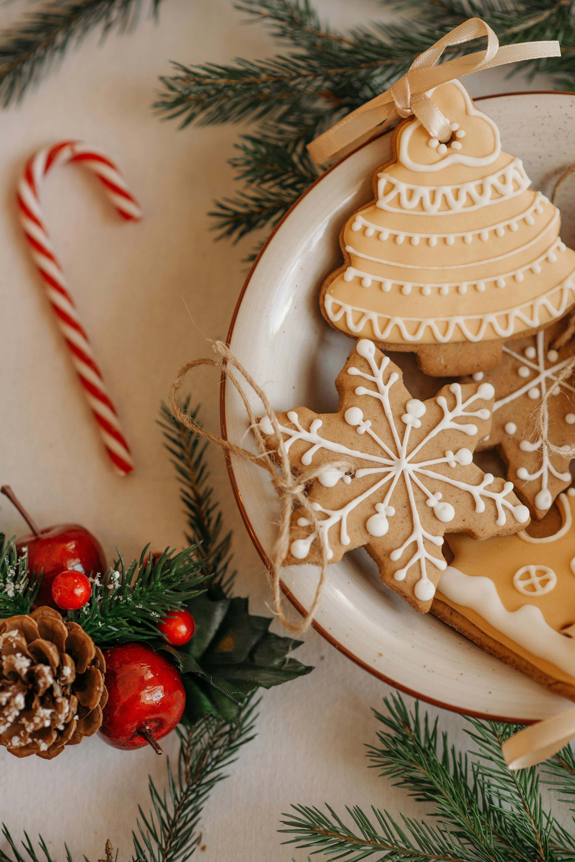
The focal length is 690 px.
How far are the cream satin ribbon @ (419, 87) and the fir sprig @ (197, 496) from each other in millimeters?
approx. 178 mm

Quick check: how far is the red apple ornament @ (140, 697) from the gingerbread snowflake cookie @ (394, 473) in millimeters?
approx. 117 mm

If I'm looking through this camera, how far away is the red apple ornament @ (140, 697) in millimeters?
approx. 238 mm

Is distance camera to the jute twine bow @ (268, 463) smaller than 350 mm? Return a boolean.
true

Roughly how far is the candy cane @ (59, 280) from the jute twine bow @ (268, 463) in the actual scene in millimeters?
approx. 148 mm

